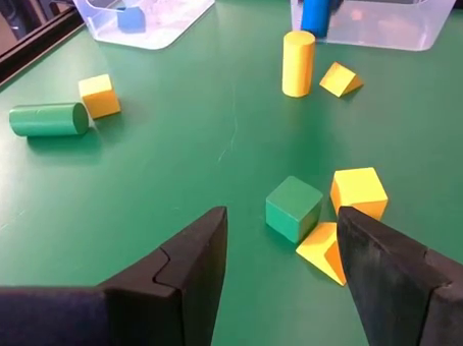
A curtain drawn across the picture starting from the left side would cover which first, the yellow wedge or the green cylinder seen at <48, 119>? the green cylinder
From the camera's view, is the claim 'the green cylinder seen at <48, 119> is not right of the yellow wedge' mistaken? no
Would `dist(the green cylinder seen at <48, 119>) < dist(the yellow wedge)` evaluate to true, with dist measured from the camera? no
Is the yellow cube seen at <358, 192> more or less of a hazard to an arm working on the left side of the view than to one on the right? less
Would the yellow wedge need a longer hook than the green cylinder seen at <48, 119> to pull it in to the camera? no
Suppose you tipped the photo onto its side so its top edge faced right. Which of the yellow wedge or the green cylinder seen at <48, 119> would sit nearer the left edge? the yellow wedge
